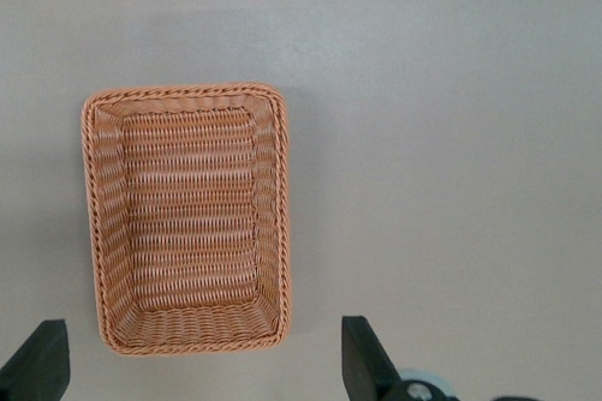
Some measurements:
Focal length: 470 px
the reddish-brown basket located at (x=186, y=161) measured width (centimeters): 24
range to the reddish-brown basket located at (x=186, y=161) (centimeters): 62
